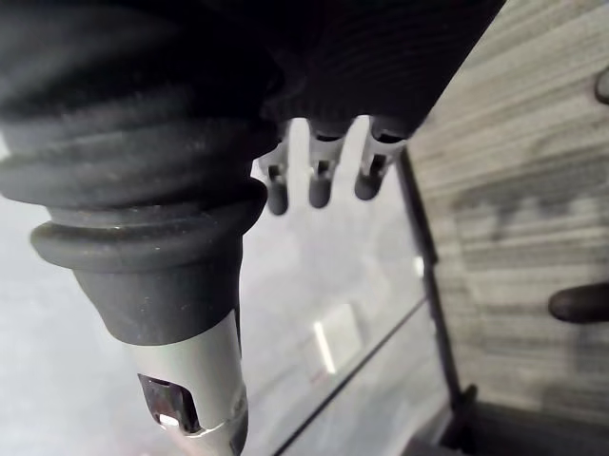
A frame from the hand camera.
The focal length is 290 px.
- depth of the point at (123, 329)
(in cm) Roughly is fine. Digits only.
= 6
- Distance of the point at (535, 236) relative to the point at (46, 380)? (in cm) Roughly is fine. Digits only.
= 69
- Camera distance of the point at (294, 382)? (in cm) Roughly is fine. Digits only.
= 37
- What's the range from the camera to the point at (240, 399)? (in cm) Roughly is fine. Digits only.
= 8
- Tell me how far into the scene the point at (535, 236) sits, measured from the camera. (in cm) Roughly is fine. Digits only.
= 51
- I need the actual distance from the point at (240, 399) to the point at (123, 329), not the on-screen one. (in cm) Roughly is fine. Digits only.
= 4
